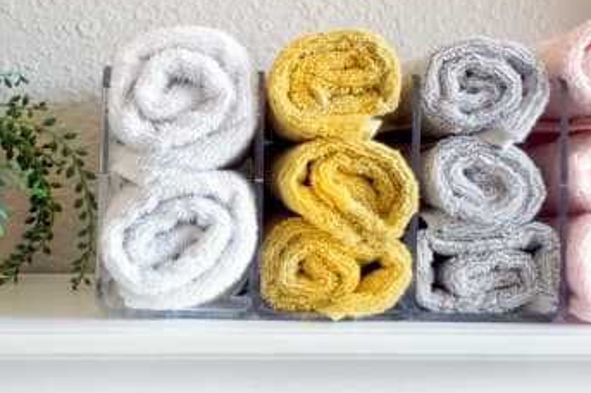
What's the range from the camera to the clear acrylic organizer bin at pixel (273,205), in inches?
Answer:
18 inches
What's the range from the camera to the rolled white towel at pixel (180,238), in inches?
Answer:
16 inches
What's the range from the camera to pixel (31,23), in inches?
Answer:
22 inches
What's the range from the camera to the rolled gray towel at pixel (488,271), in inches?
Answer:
17 inches
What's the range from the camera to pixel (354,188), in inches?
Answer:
16 inches
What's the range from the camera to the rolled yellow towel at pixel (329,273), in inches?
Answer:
16 inches
